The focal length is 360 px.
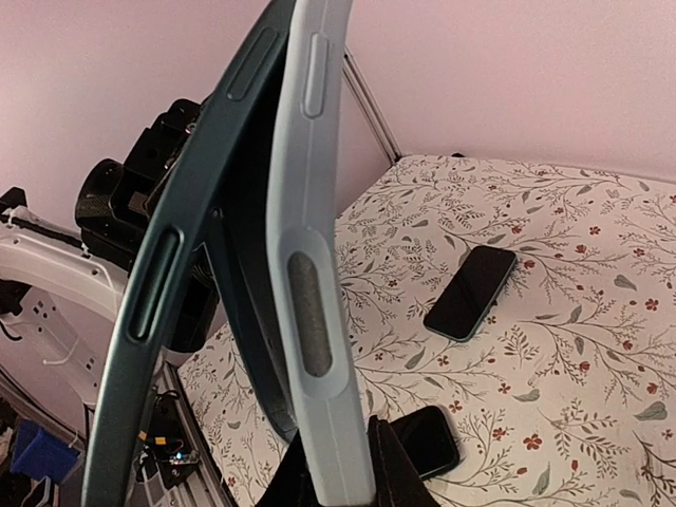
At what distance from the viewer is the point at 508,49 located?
0.468 metres

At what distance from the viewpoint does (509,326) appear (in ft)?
1.234

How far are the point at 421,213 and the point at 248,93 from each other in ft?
1.910

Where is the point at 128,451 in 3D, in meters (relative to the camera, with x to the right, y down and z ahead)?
(-0.043, 0.041, 0.057)

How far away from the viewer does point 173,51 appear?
1.826 feet

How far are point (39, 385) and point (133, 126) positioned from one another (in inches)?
21.74

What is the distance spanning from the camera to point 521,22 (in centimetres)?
41.6

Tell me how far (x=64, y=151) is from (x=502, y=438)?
0.758 m

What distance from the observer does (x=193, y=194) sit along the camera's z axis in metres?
0.066

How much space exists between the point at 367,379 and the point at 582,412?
0.832 ft

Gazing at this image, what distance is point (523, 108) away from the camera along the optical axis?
0.531 meters

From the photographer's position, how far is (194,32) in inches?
22.32

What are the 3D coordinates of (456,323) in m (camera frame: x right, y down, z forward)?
(0.140, 0.085, 0.410)

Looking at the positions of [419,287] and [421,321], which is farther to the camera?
[419,287]

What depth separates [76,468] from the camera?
1.761 ft

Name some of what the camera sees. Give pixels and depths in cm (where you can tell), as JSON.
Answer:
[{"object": "dark teal phone", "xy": [174, 275]}, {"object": "blue case", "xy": [308, 264], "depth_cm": 5.6}]

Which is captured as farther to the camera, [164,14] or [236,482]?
[164,14]

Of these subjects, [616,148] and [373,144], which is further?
[373,144]
